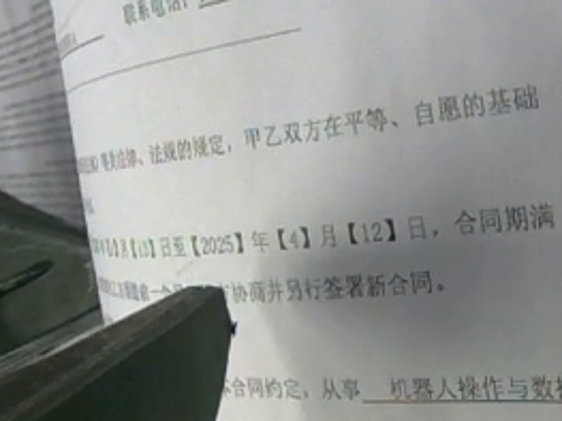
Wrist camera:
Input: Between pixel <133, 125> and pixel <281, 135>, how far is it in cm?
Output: 4.1
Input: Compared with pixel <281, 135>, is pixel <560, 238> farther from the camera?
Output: nope
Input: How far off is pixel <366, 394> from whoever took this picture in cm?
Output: 18.4
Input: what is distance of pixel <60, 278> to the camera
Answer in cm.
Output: 32.9
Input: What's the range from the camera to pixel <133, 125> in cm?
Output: 21.6
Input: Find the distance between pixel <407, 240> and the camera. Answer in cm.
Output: 17.5
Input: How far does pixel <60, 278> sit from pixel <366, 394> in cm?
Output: 16.8
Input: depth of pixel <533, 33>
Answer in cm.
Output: 15.5
